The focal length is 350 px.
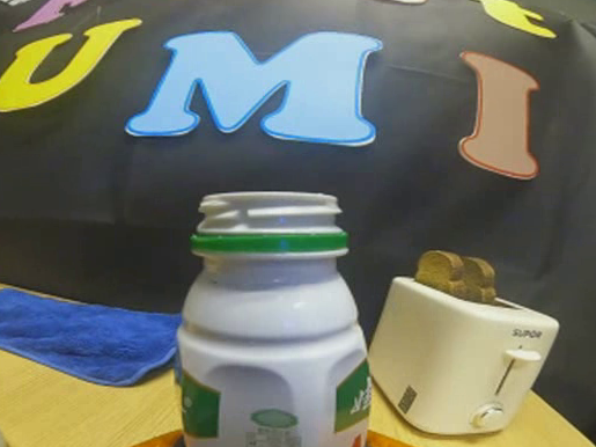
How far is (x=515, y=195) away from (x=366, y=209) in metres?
0.276

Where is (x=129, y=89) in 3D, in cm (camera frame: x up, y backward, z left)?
(28.1, -49.2, 25.7)

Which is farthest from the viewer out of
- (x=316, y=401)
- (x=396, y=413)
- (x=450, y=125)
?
(x=450, y=125)

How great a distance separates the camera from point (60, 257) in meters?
0.503

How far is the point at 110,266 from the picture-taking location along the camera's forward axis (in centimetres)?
50.5

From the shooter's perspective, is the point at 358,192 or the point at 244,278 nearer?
the point at 244,278

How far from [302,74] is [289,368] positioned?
1.723 feet

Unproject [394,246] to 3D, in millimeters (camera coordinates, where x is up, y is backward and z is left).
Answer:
(-31, -504, -141)

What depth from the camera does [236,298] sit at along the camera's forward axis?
8.8 cm

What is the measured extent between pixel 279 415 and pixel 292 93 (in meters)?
0.511

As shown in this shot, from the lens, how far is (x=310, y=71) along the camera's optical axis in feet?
1.635

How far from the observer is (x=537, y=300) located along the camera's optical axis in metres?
0.484

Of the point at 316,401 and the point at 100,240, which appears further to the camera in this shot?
the point at 100,240

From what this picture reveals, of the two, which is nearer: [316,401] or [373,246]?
[316,401]

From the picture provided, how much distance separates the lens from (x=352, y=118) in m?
0.499

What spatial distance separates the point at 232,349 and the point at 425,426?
1.051 feet

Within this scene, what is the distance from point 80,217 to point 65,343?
0.269 meters

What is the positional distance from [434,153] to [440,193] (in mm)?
73

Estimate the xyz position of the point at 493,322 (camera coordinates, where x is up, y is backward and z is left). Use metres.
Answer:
(-0.089, -0.284, -0.193)

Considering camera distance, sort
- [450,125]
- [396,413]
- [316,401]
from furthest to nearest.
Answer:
[450,125], [396,413], [316,401]

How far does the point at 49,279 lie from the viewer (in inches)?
19.93

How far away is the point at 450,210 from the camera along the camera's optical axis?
0.501 m

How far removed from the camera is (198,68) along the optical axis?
0.496m
